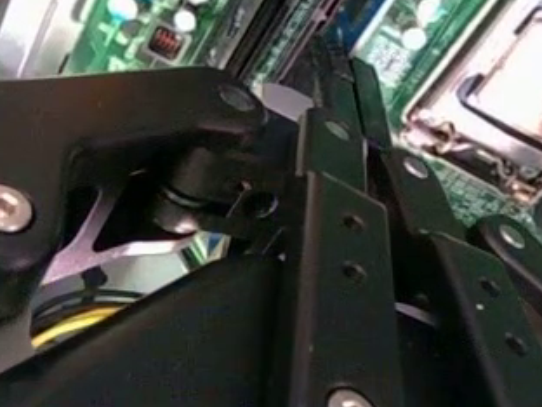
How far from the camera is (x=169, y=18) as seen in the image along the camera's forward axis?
0.18 metres

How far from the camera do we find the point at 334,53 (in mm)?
166

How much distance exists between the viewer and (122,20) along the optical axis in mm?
182

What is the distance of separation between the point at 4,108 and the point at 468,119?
0.465 ft

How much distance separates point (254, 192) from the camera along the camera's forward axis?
115 millimetres

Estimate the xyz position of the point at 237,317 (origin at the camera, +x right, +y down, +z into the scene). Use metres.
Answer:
(-0.004, 0.013, 0.082)

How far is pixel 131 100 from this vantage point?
0.10 meters

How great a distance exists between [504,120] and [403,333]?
11.9cm

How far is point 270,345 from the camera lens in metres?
0.08

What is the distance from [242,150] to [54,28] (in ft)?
0.36

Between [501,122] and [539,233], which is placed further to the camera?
[539,233]

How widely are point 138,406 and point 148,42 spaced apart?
13.5 cm

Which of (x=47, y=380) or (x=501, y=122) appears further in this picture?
(x=501, y=122)

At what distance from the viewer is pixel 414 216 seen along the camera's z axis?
11.7 centimetres

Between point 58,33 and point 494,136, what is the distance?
132mm

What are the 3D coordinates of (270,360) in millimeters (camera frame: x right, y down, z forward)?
(0, 17, 79)

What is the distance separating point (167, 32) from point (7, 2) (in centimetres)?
5.5

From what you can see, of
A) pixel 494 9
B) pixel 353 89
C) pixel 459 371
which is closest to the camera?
pixel 459 371

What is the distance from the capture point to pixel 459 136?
0.660 ft

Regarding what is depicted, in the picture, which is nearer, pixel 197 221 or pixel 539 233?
pixel 197 221

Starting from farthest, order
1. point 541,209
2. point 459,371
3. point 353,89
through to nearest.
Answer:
point 541,209, point 353,89, point 459,371

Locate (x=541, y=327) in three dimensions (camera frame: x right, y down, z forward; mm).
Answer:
(43, 20, 112)

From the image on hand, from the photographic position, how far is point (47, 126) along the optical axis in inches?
3.52
